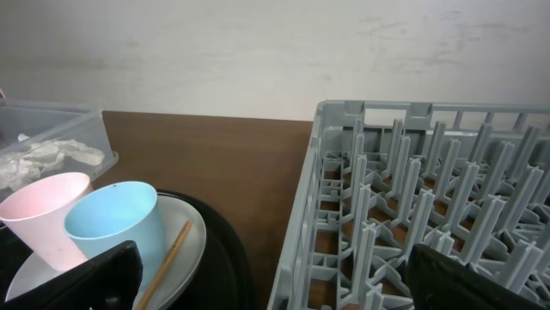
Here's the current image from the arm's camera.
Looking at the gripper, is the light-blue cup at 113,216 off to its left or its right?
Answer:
left
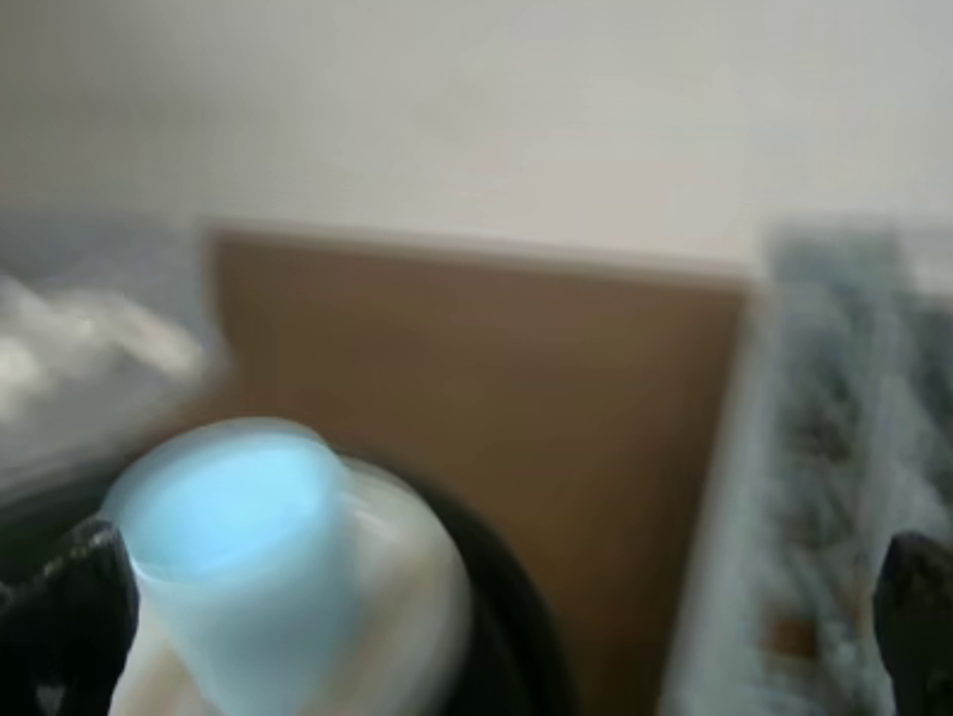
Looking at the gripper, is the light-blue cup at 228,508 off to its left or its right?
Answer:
left
